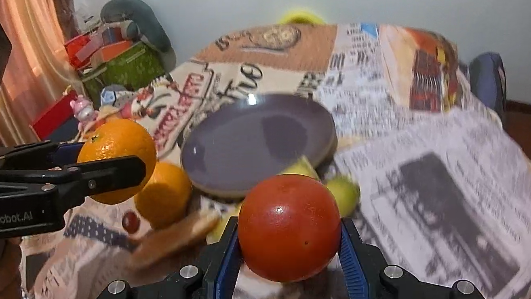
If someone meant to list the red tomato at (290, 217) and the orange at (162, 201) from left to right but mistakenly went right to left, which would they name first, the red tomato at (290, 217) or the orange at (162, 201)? the red tomato
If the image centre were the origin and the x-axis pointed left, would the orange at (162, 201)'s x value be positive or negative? positive
